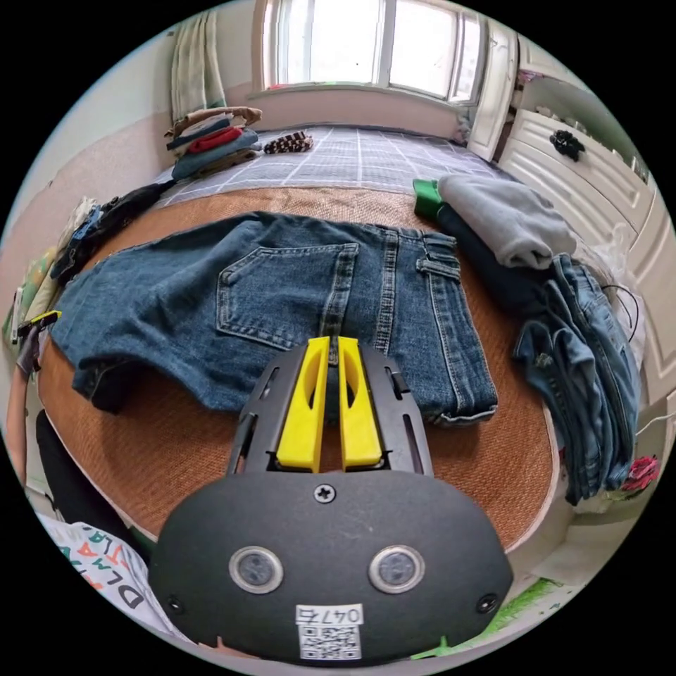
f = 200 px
### Guess how far the point at (198, 199) is from the lens.
24 inches.

### Give me the depth of the point at (424, 227).
19 inches.

### What's the depth of the point at (441, 229) in this frame?
19 inches.

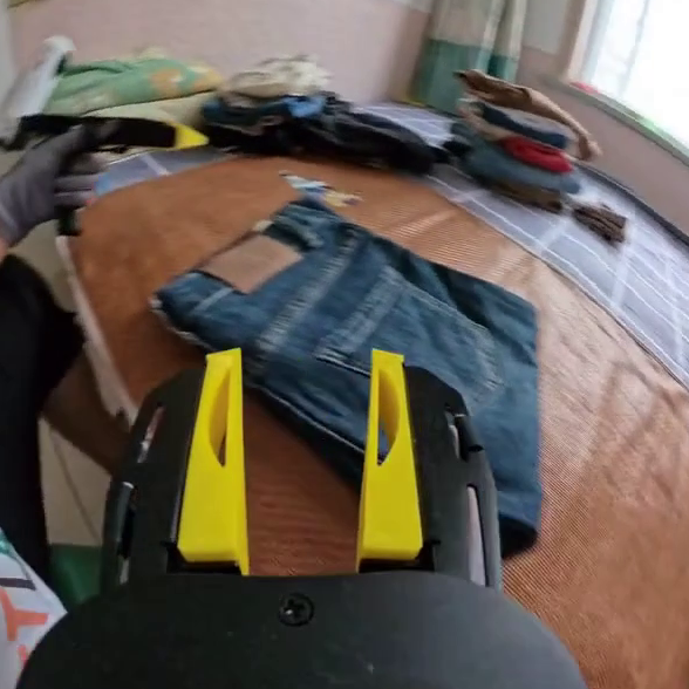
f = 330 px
### Guess how far the point at (336, 598) is from the lens.
2 inches.

### Give me the depth of the point at (427, 597).
2 inches.

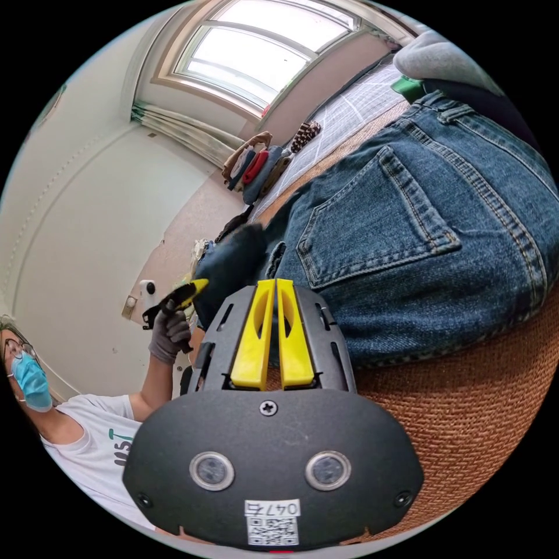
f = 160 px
### Guess how far the point at (294, 210) is from the lens.
17 inches.

### Give me the depth of the point at (415, 266).
5 inches.

